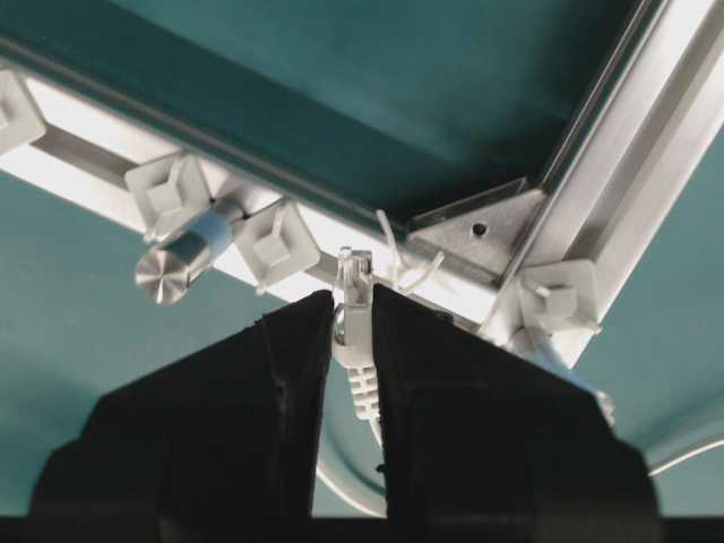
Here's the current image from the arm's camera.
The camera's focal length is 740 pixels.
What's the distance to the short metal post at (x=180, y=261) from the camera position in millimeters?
154 millimetres.
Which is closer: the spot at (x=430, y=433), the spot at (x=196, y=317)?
The spot at (x=430, y=433).
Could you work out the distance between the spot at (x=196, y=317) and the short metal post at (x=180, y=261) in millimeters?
97 millimetres.
